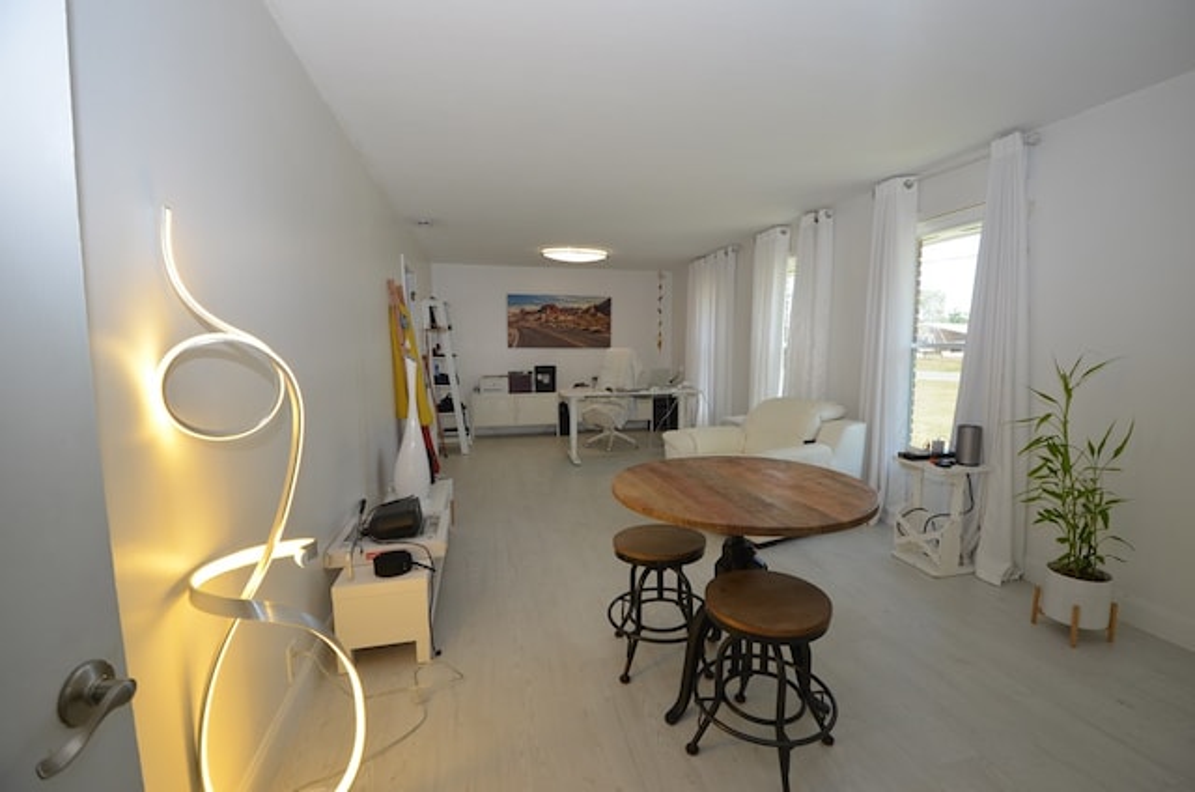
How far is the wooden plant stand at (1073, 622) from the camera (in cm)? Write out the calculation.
Edges: (1030, 610), (1117, 627)
Physical size ≈ 38.2 cm
Size in pixels = √((1117 − 1030)² + (627 − 610)²) = 89 px
Focal length ≈ 490 px
Distance from the camera = focal length × physical size ÷ size in pixels = 490 × 38.2 ÷ 89 = 210.3 cm
